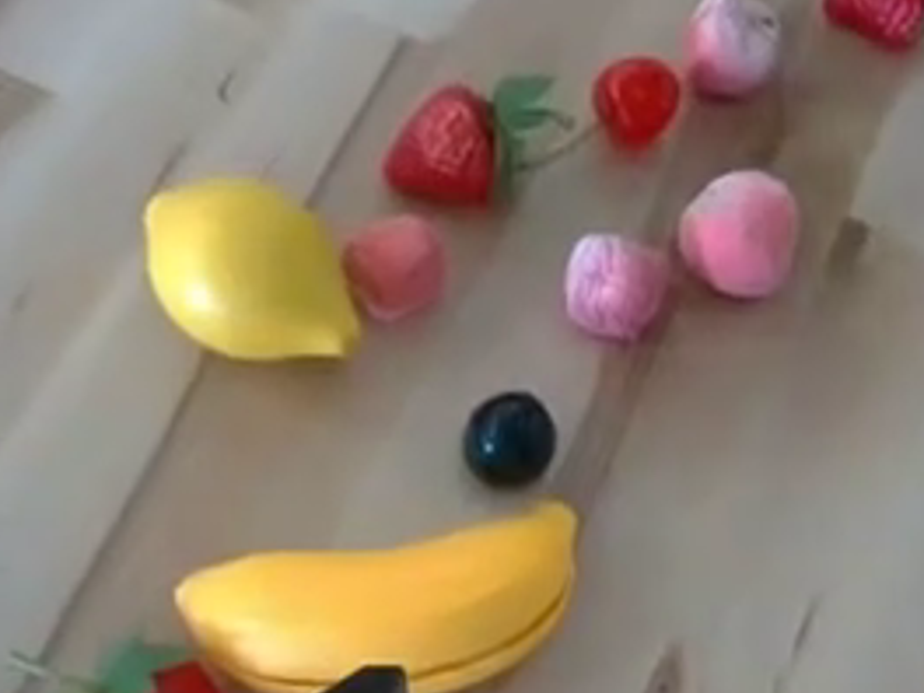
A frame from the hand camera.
Question: I'm curious, is the dark berry wider than 0.94 cm? Yes or no?
Answer: Yes

Question: Getting the lemon to the dark berry means moving it which way on screen, right or left?
Answer: Right

Question: Which way does the lemon have to go in the picture to reach the banana? Up or down?
Answer: Down

Question: Quick one: in the image, is the lemon down or up from the dark berry?
Answer: Up

